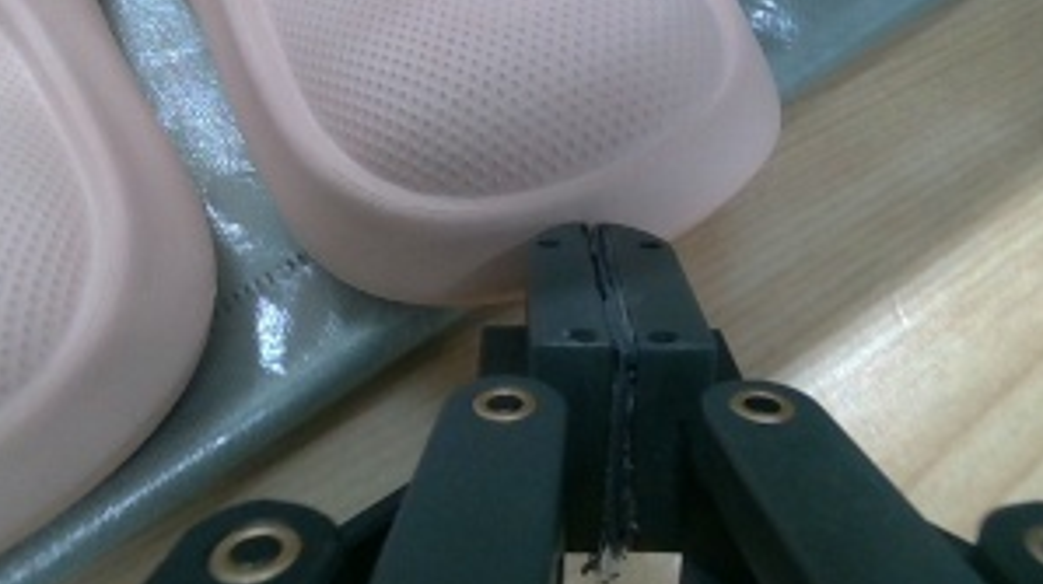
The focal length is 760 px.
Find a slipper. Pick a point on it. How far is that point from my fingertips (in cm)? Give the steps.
Where the fingertips would meet: at (610, 314), depth ≈ 11.2 cm
Slipper: at (495, 68), depth ≈ 12.2 cm
Ahead = object depth − fingertip depth = 12.2 − 11.2 = 1.0 cm
Right of the fingertips ≈ -1.7 cm
Down from the fingertips ≈ -3.9 cm
Total distance = √(ahead² + right² + down²) = √(1.0² + (-1.7)² + (-3.9)²) = 4.4 cm
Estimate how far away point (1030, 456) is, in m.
0.123
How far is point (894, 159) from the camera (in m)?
0.153
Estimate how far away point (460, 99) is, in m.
0.121
